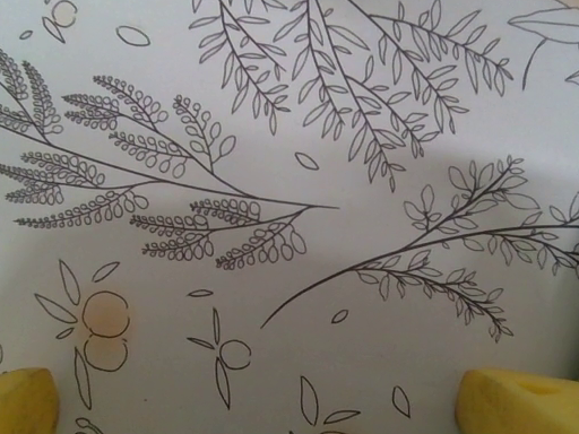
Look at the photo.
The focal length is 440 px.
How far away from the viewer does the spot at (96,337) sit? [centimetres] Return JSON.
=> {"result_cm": 9.3}
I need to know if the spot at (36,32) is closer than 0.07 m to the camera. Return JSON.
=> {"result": false}
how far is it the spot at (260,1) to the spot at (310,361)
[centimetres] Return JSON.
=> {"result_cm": 7.9}
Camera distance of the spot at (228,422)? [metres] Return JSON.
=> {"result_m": 0.093}
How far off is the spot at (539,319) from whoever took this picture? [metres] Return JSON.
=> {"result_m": 0.095}
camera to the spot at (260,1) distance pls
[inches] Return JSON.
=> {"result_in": 3.8}
